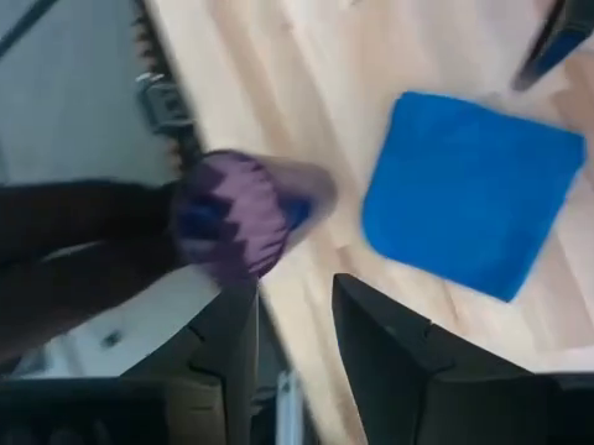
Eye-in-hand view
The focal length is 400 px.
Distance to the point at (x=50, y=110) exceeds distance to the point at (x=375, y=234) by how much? 50.0 inches
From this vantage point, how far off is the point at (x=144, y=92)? 15.6 inches
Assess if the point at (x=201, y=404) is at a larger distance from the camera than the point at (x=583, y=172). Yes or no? no
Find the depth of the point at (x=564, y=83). 12.5 inches
